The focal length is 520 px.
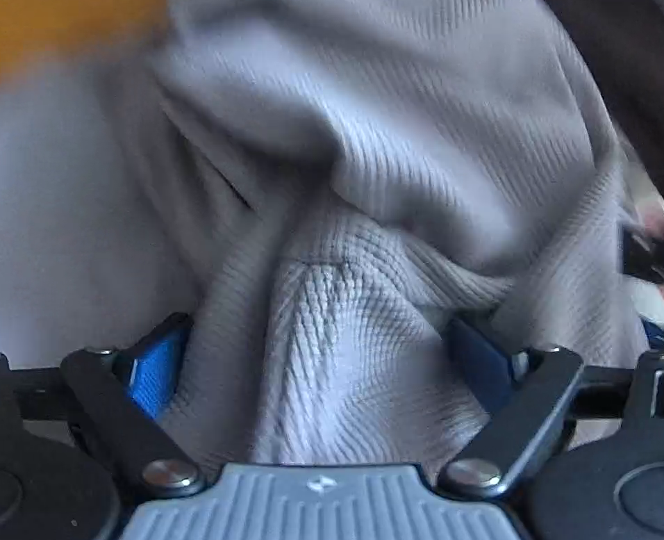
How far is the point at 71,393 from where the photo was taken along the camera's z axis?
0.262ft

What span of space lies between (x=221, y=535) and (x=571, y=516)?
0.141 feet

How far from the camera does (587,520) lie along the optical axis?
0.180 feet

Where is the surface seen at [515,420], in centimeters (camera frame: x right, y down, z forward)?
(2.9, 2.5, 7.7)

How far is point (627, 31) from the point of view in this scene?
257mm

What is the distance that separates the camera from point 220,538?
54mm

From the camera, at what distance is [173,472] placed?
0.065 metres

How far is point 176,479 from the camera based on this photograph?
64mm

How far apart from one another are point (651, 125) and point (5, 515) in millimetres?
360

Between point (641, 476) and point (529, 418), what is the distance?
22 mm

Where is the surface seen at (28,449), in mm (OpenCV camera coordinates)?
(-43, 27, 62)

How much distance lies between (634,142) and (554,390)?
11.12 inches

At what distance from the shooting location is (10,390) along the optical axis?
0.254ft

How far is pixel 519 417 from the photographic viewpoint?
0.256ft

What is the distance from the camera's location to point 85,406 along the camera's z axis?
76 millimetres

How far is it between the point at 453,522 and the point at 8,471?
0.058 m

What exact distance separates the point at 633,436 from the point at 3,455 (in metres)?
0.093

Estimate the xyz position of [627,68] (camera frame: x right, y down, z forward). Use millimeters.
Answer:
(185, -119, 265)
